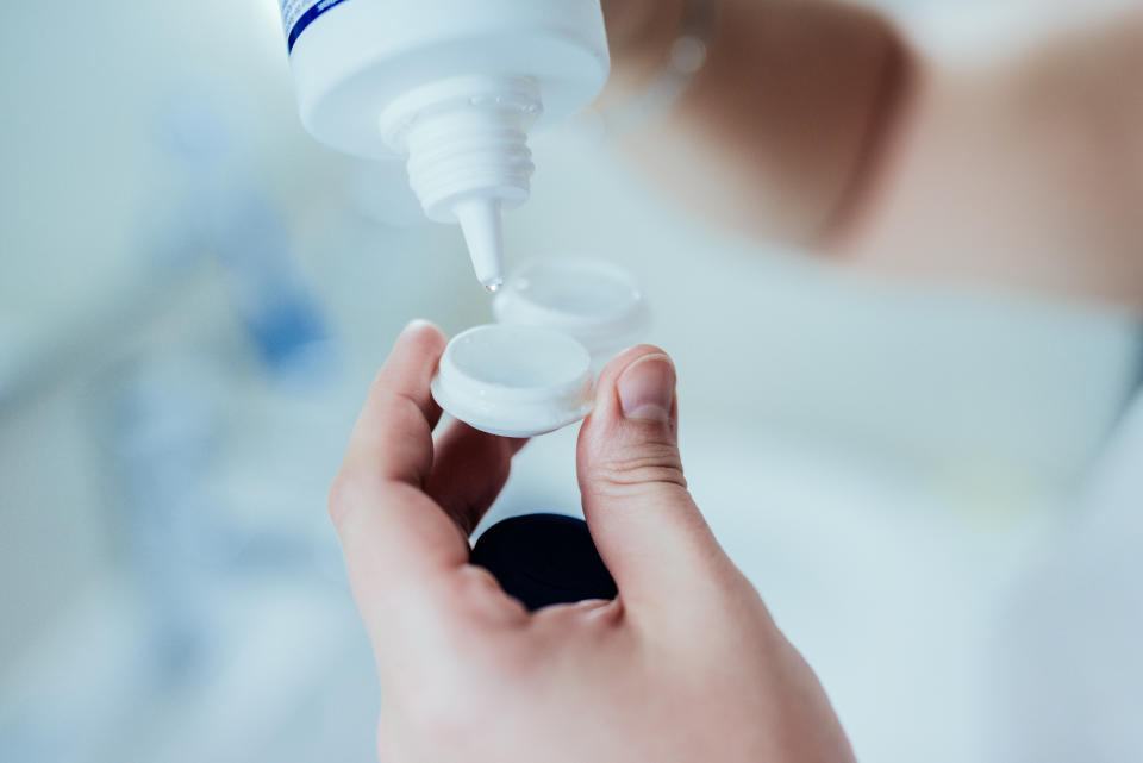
approx. length of the white round lens case cap at (514, 380) ... 1.1 inches
approx. length of the bottle tip opening ... 0.6 inches
